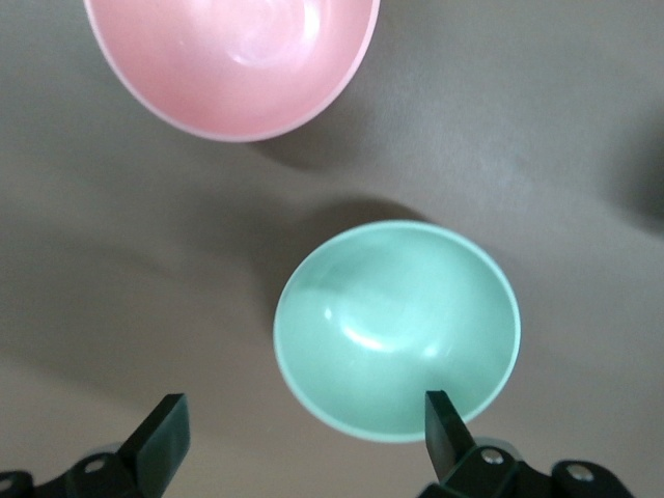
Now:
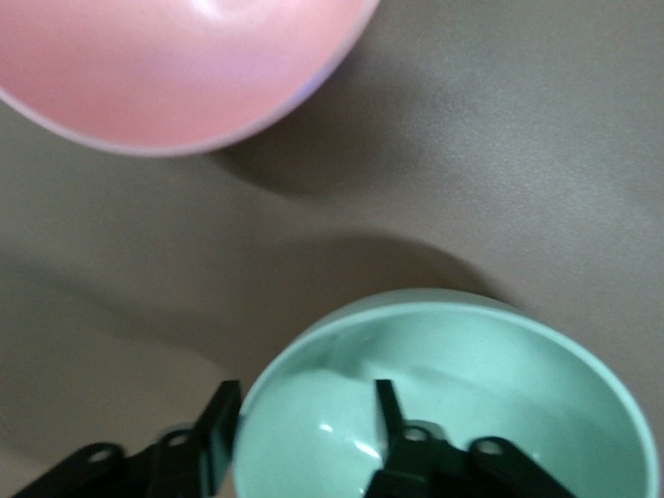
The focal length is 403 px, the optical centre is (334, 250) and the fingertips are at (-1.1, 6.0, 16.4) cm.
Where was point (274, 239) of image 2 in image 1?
[292, 198]
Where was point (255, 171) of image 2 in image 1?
[281, 155]
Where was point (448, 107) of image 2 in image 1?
[403, 113]
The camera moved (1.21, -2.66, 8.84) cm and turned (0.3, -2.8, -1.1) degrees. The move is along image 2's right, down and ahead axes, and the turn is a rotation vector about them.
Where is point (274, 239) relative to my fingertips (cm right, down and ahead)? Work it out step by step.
Match in image 1: (292, 198)
Lens distortion: small
With the camera's turn undone = (292, 198) rotated by (-0.3, 2.8, 1.1) degrees = (313, 200)
Disparity in x = 313 - 274 = 39 px
Pixels from centre = 313 - 334 = -21 px
Depth = (focal length * move right - pixels from centre * move ahead) / disparity = (403 * 1.21 - (-21) * 8.84) / 39 = (487.63 - (-185.64)) / 39 = 673.27 / 39 = 17.3 cm
Right of the camera = (x - centre x) * depth / focal length = (274 - 334) * 17.3 / 403 = -2.6 cm
Down from the camera = (y - centre y) * depth / focal length = (239 - 250) * 17.3 / 403 = -0.5 cm
From the fingertips = (right, down, depth) - fingertips = (-2.6, -0.5, 17.3) - (-1.1, 6.0, 16.4) = (-1.5, -6.5, 0.9) cm
Between the fingers? no
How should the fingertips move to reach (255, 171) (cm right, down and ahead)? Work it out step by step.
Match in image 1: (281, 155)
Lens distortion: small
With the camera's turn undone = (281, 155) rotated by (-0.3, 2.8, 1.1) degrees = (303, 157)
Disparity in x = 303 - 255 = 48 px
Pixels from centre = 303 - 334 = -31 px
Depth = (focal length * move right - pixels from centre * move ahead) / disparity = (403 * 1.21 - (-31) * 8.84) / 48 = (487.63 - (-274.04)) / 48 = 761.67 / 48 = 15.9 cm
Right of the camera = (x - centre x) * depth / focal length = (255 - 334) * 15.9 / 403 = -3.1 cm
Down from the camera = (y - centre y) * depth / focal length = (171 - 250) * 15.9 / 403 = -3.1 cm
From the fingertips = (right, down, depth) - fingertips = (-3.1, -3.1, 15.9) - (-1.1, 6.0, 16.4) = (-2.0, -9.1, -0.5) cm
Between the fingers? no
